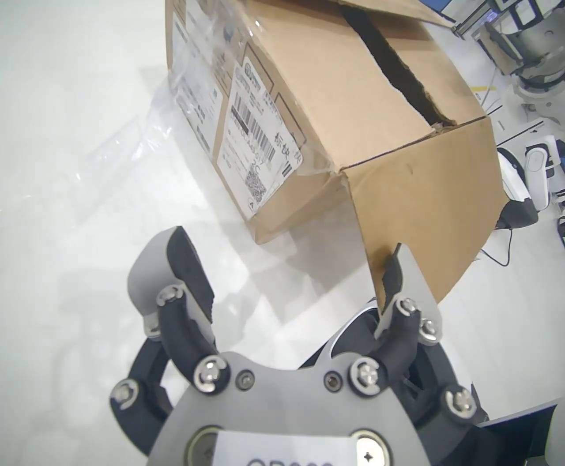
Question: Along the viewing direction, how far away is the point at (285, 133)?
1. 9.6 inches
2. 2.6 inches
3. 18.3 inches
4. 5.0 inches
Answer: 4.

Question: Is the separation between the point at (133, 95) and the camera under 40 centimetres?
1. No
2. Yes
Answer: 2.

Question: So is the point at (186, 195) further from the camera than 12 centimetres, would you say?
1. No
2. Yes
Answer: 2.

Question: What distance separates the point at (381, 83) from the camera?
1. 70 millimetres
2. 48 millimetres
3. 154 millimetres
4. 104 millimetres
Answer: 3.

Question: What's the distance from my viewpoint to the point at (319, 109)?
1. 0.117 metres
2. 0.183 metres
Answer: 1.

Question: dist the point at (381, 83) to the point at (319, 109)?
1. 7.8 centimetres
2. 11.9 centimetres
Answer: 1.

